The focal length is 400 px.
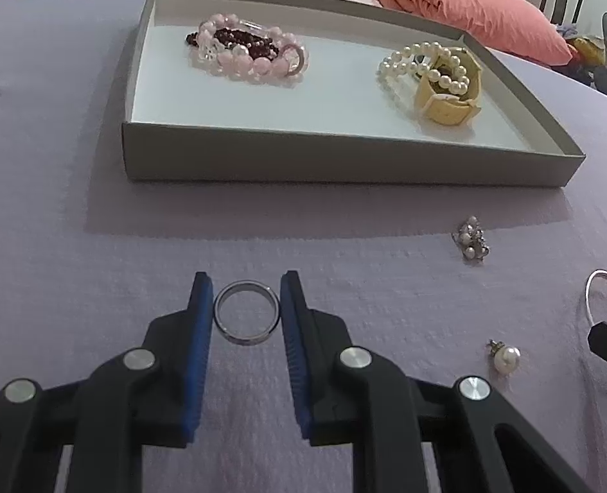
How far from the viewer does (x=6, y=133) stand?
0.552 feet

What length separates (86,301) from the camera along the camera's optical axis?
13.6cm

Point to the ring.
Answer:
(246, 312)

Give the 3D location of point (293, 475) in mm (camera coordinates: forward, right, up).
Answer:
(122, -1, -81)

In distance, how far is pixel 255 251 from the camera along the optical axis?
6.75 inches

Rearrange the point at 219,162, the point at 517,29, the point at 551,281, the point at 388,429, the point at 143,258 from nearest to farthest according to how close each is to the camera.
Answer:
the point at 388,429
the point at 143,258
the point at 219,162
the point at 551,281
the point at 517,29

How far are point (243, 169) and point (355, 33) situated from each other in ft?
0.76

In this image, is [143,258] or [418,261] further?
[418,261]

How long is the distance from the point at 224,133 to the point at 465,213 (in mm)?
149

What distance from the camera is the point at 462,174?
0.23m

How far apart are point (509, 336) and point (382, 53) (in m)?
0.27

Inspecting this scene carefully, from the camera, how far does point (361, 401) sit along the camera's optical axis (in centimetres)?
7.1

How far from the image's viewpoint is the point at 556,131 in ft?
0.91

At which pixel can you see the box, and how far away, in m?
(345,165), 0.194 m

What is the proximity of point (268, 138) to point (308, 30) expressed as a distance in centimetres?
20.5

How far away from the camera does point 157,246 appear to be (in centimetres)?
15.9

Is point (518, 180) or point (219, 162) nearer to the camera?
point (219, 162)

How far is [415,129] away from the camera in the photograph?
0.855 ft

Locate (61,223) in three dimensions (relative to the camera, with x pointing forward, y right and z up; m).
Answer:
(0.151, -0.106, 0.007)
